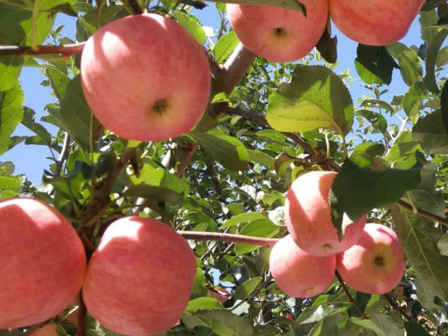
### Kindly provide the distance between point <70, 279> and the apple near <145, 77>. In m, please.
0.165 m

### Camera distance of the apple near <145, 77>? In m, please.
0.526 m

### Where along the depth axis is point <141, 319>, counting from the camera? In m, please.
0.602 m

### What's the z-distance of point <177, 121> from the camera? In m, please.
0.562 m

### In this picture, how far from the camera is point <70, 279>? In m, please.
0.590 m

### What's the depth of point <135, 121> in this frame? In m, please.
0.554 m

